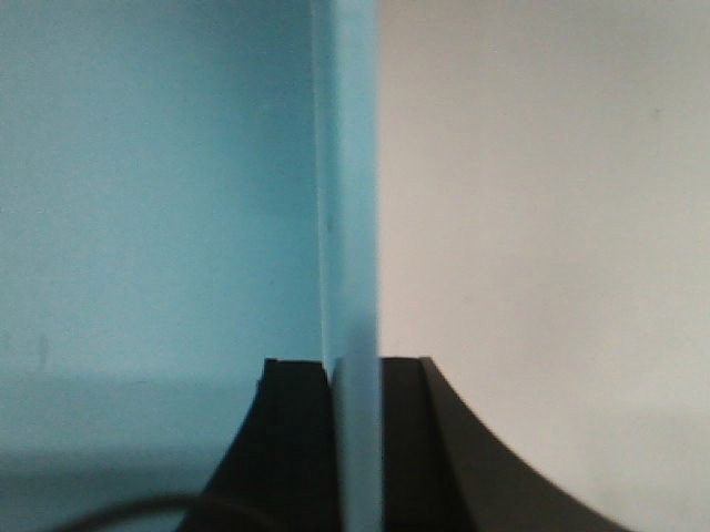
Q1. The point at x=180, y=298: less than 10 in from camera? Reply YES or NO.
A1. YES.

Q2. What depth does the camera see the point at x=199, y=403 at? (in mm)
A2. Around 194 mm.

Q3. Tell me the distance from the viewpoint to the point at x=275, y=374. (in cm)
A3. Approximately 10.2 cm.

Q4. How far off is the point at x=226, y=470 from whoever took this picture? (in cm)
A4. Looks like 7.7 cm.

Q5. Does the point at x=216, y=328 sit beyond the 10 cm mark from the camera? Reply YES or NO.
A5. YES.

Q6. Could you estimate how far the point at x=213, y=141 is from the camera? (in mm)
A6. Looks like 179 mm.

